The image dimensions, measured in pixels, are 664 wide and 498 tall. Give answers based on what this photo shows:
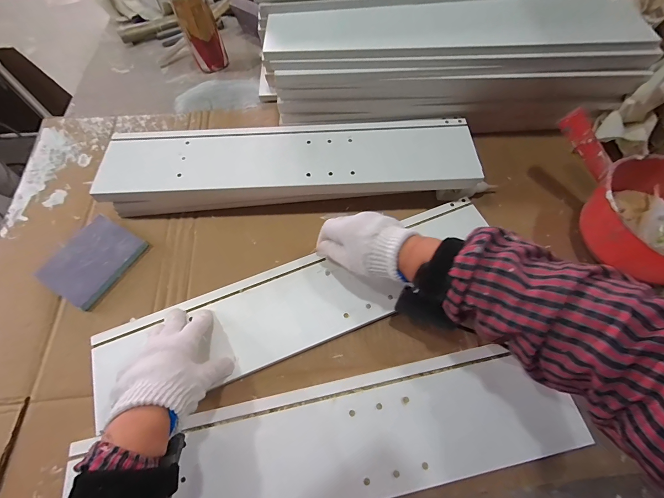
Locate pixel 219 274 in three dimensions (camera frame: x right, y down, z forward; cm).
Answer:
(-16.6, 3.7, 45.4)

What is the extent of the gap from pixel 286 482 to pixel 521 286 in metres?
0.30

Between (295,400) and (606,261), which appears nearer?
(295,400)

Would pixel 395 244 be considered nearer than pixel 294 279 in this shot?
Yes

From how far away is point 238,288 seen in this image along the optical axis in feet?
1.40

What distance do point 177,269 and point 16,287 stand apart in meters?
0.22

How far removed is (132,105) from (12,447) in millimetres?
597

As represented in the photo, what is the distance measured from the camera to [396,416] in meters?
0.35

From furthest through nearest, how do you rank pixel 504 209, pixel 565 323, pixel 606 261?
pixel 504 209, pixel 606 261, pixel 565 323

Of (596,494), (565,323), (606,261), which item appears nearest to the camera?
(565,323)

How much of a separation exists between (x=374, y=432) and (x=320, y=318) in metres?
0.14

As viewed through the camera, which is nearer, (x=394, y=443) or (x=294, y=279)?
(x=394, y=443)

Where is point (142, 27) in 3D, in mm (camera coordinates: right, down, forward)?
(-446, -521, 730)

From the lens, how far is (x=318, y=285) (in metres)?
0.42

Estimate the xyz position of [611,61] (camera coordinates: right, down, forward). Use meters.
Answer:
(0.413, -0.278, 0.457)

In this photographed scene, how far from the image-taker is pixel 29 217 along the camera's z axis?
50.4cm

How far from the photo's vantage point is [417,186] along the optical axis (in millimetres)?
448

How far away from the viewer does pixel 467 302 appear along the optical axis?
0.29m

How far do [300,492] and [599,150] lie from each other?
0.56 m

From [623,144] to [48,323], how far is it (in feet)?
2.97

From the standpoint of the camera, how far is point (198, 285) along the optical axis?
0.45 meters

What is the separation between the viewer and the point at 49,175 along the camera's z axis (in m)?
0.54

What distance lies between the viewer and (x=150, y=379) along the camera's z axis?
0.924ft
